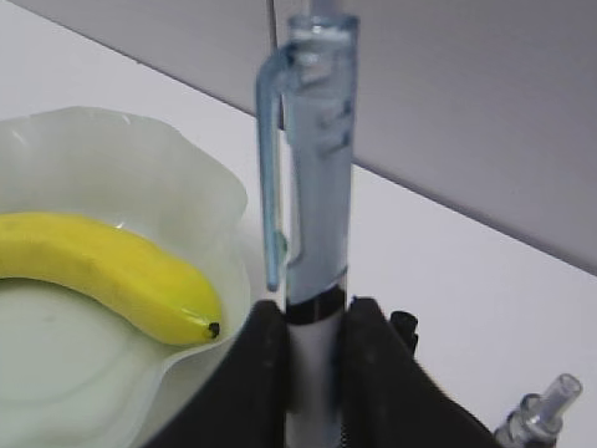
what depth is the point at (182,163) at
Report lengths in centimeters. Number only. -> 32.6
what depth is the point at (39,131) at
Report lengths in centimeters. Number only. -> 34.4
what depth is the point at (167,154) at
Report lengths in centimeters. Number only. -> 33.2
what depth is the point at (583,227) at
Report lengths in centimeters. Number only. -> 31.2
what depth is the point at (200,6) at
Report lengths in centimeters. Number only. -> 41.1
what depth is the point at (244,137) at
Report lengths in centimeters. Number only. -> 41.5
